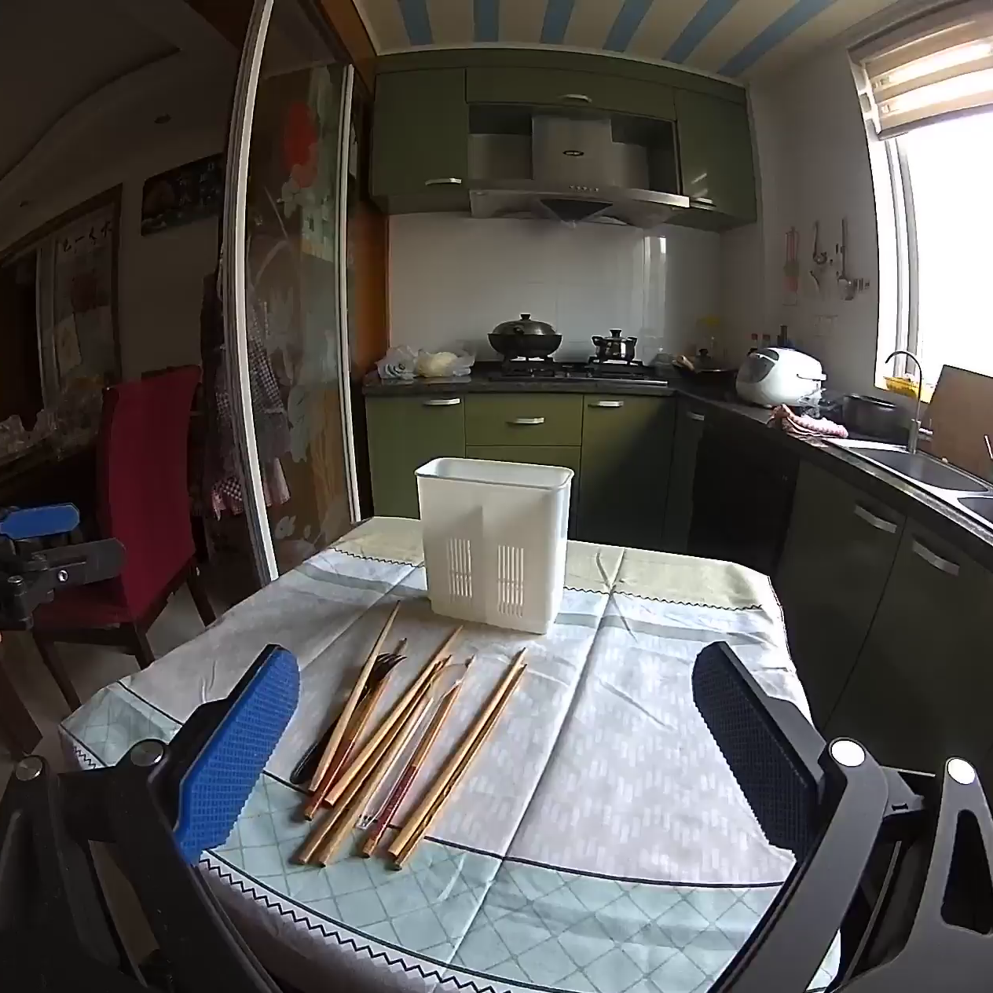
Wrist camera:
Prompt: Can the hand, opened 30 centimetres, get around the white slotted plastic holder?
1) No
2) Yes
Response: 2)

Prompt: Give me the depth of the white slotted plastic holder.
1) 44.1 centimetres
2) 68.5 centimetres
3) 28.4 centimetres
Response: 1)

